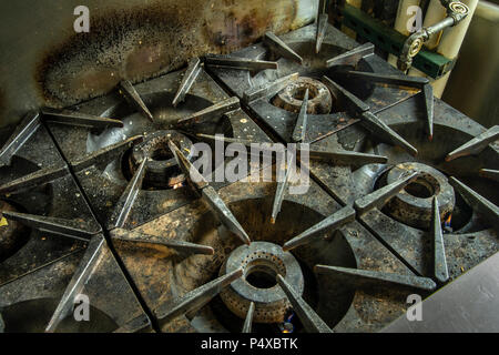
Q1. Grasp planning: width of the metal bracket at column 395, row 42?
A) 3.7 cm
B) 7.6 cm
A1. A

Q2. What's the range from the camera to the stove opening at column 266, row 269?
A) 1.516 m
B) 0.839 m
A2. B

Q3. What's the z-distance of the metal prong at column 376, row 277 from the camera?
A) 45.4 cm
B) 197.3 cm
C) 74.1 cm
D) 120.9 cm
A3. C

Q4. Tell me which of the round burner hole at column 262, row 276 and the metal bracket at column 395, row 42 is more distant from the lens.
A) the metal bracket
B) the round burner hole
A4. A

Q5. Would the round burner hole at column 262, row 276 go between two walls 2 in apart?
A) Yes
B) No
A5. A

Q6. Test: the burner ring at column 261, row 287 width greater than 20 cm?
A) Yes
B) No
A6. B

